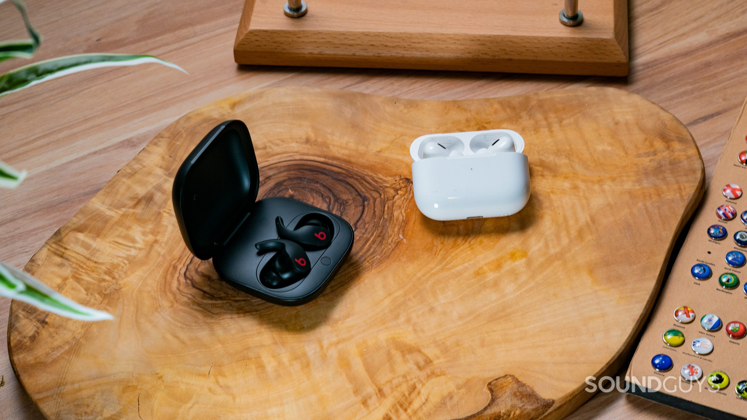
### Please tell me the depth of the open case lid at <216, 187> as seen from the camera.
It's roughly 45.6 centimetres from the lens.

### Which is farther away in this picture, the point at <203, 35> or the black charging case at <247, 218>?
the point at <203, 35>

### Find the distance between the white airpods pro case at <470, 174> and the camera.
About 47.8 centimetres from the camera.

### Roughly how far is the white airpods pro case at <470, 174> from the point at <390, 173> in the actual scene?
About 5.1 centimetres apart.

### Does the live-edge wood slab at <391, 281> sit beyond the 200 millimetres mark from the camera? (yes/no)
yes

